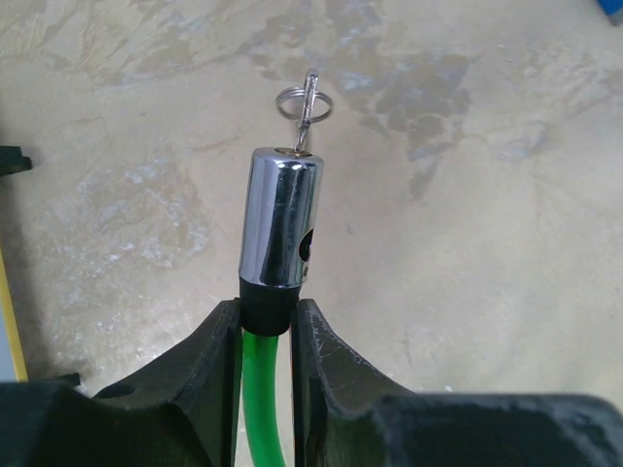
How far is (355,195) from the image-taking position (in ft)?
0.999

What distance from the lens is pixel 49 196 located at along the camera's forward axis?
0.908ft

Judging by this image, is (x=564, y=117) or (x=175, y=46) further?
(x=564, y=117)

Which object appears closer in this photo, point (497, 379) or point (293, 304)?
point (293, 304)

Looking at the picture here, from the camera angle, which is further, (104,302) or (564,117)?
(564,117)

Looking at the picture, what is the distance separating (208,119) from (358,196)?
0.120 meters

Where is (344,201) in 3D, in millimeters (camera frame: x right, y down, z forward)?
(23, -23, 303)

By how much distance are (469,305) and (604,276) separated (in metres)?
0.111

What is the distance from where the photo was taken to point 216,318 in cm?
12.0

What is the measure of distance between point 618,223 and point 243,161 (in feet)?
0.951

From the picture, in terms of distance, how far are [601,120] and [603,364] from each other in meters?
0.187

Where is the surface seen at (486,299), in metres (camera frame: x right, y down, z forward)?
(0.128, 0.048, 0.313)

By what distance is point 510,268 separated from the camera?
0.317 m

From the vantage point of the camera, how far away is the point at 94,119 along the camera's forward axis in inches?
11.18

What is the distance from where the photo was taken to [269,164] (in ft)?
0.374

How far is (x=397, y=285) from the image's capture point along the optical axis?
0.999 ft

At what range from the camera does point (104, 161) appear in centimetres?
28.3

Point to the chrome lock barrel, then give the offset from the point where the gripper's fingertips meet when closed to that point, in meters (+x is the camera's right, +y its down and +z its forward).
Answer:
(280, 219), offset (0.006, -0.030, -0.030)

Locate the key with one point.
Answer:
(303, 111)
